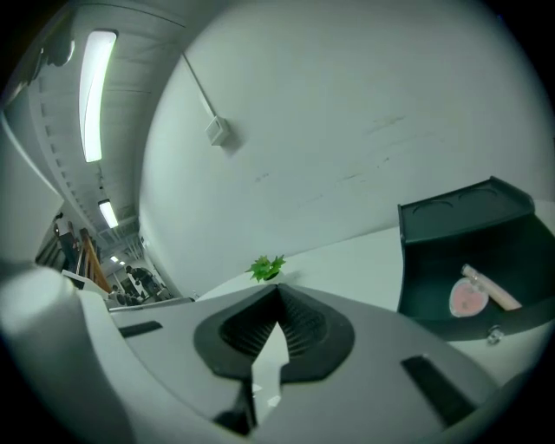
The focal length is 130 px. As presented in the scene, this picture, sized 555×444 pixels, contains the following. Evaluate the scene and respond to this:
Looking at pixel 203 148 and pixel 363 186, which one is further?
pixel 203 148

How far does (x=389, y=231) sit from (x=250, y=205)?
0.487 meters

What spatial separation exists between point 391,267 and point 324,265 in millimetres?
168

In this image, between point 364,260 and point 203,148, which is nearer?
point 364,260

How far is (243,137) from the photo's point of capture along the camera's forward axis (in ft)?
1.406

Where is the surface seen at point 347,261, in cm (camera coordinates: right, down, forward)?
(17.7, 10.4, 29.9)

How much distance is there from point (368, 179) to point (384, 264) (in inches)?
9.00

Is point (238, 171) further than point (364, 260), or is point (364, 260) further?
point (238, 171)

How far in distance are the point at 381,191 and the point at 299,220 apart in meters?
0.272

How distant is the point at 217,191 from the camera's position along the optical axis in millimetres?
580

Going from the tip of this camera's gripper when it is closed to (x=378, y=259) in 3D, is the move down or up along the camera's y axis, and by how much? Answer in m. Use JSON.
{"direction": "down", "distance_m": 0.034}

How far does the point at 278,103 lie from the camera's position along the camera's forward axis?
333 millimetres

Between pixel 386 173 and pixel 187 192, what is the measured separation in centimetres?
94.7

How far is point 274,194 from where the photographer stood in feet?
1.501

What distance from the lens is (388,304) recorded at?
5.61 inches

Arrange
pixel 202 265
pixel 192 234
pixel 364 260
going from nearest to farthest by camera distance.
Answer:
pixel 364 260
pixel 192 234
pixel 202 265

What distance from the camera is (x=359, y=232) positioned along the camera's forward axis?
369 mm

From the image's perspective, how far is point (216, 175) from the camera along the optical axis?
0.551 metres

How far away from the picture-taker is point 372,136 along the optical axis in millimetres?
266

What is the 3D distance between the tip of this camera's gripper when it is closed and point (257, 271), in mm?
240

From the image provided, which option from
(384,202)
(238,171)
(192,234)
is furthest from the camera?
(192,234)

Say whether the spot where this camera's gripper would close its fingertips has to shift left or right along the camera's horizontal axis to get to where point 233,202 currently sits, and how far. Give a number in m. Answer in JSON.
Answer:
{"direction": "left", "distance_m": 0.185}

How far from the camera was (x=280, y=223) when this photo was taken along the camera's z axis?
0.487m

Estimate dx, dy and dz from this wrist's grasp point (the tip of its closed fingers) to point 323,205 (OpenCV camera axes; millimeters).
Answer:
(150, -101, 289)

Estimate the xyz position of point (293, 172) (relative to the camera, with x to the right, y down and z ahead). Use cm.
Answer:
(5.1, -15.3, 39.9)

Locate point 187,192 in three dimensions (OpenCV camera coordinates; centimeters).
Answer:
(-55.4, -17.0, 70.8)

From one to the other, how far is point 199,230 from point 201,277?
59.6cm
